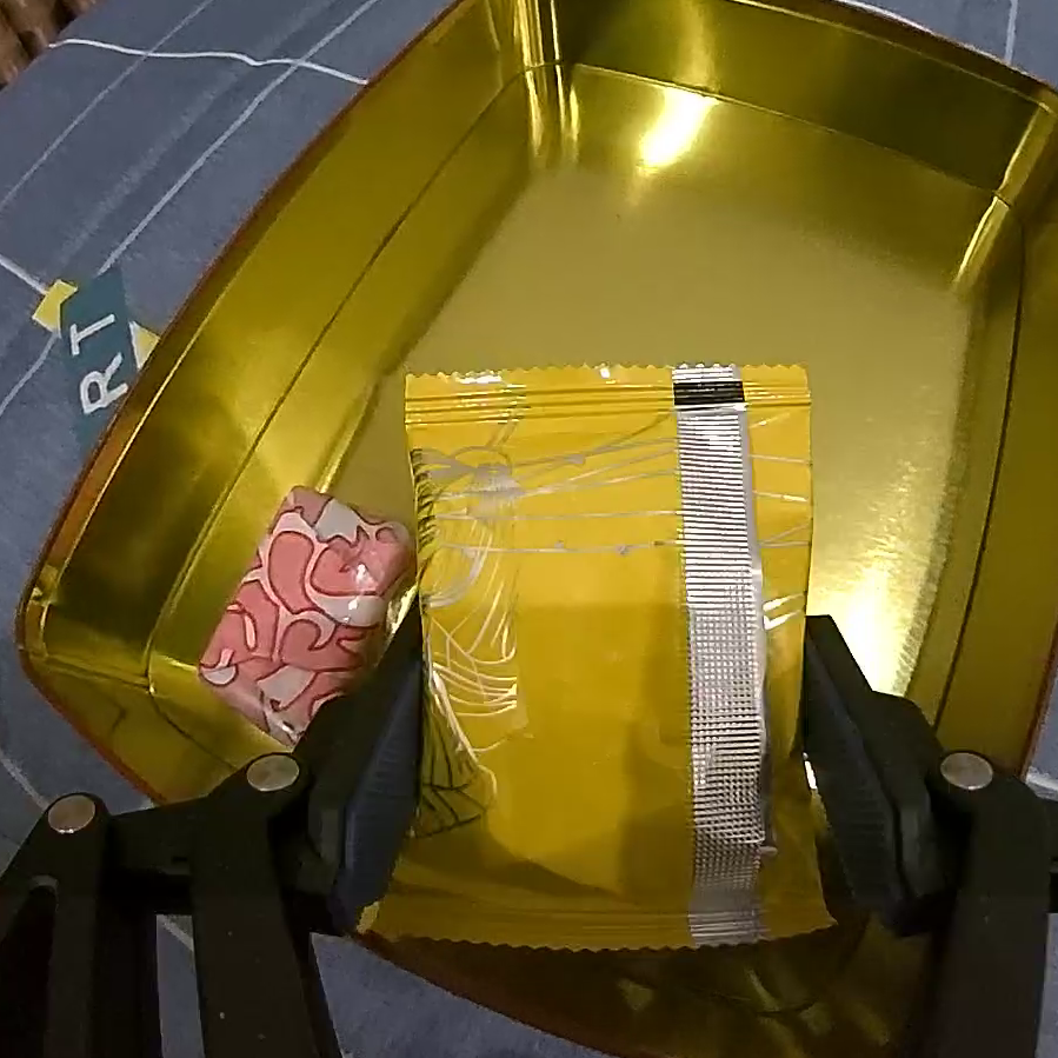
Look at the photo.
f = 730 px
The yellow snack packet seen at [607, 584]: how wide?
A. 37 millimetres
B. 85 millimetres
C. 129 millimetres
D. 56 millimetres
D.
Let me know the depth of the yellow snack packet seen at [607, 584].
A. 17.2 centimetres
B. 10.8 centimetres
B.
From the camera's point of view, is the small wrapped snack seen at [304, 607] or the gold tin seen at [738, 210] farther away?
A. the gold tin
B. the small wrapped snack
A.
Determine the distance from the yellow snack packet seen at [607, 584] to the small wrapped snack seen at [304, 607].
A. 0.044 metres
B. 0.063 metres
B.
